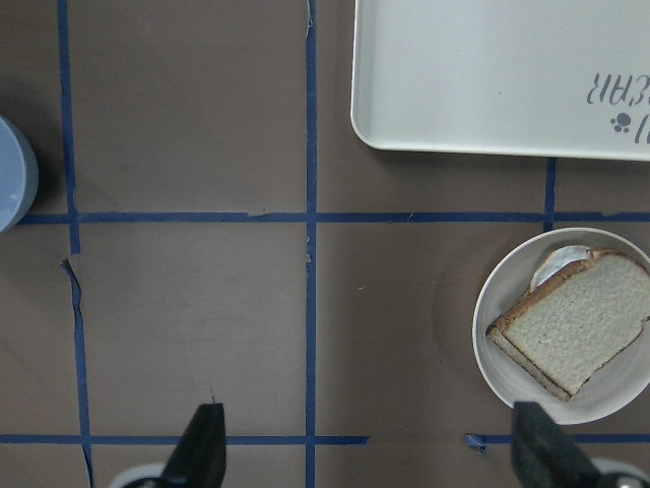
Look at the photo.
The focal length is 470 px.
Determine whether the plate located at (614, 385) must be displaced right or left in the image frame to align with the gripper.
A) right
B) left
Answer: B
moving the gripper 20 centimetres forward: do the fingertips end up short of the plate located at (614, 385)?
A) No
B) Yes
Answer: B
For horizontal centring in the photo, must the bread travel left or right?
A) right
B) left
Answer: B
